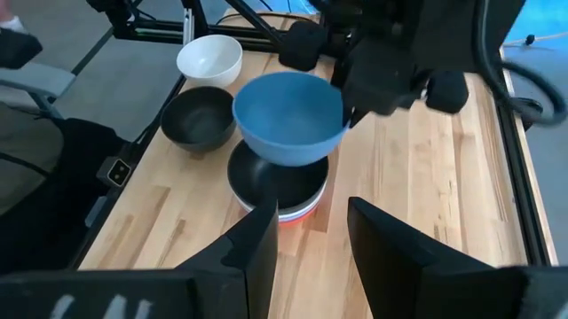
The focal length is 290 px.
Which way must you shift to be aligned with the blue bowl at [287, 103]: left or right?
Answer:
Left
